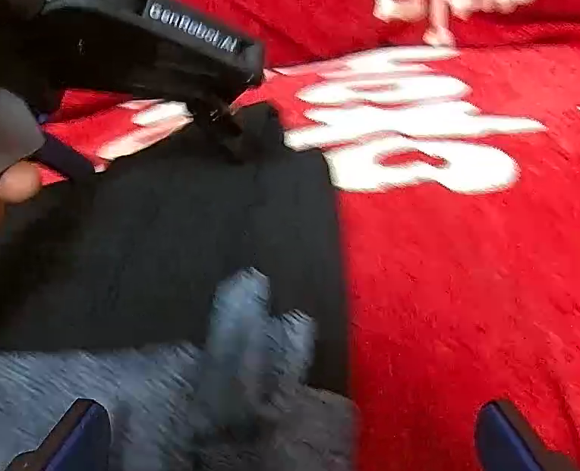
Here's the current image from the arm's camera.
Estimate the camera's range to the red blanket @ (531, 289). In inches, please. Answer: approximately 7.4 in
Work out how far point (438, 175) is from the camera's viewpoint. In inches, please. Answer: approximately 10.2 in
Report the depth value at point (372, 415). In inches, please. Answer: approximately 6.6 in
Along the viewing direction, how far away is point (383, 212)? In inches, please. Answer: approximately 9.7 in
